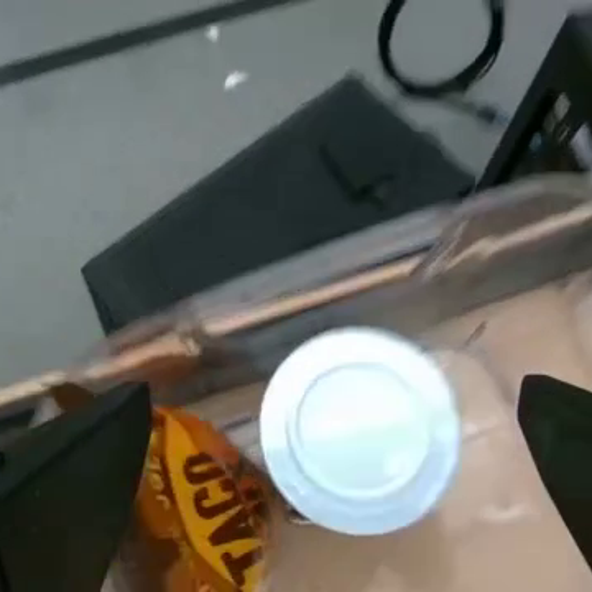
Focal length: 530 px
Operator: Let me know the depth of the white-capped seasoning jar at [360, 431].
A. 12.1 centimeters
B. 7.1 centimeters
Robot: A
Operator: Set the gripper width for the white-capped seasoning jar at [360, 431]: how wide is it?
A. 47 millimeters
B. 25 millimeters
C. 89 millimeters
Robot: A
